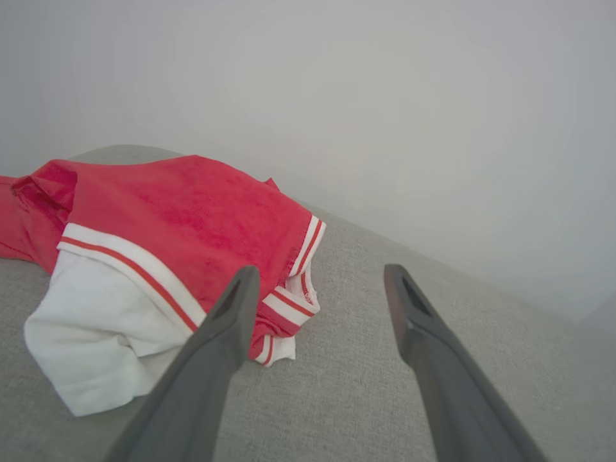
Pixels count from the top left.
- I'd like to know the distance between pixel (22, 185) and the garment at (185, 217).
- Around 10.9 cm
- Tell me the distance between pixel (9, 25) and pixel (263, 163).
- Around 48.0 cm
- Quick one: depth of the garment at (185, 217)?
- Around 21.5 cm
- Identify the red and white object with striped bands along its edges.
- It is a crumpled piece of clothing.
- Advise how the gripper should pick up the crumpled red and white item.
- Pinch a raised fold of the fabric gently between both fingers and lift it slowly.
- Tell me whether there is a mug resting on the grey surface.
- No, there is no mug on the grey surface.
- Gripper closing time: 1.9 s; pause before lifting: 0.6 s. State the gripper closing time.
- The gripper closing time is 1.9 s.
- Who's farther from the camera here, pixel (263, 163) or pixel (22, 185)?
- Pixel (263, 163)
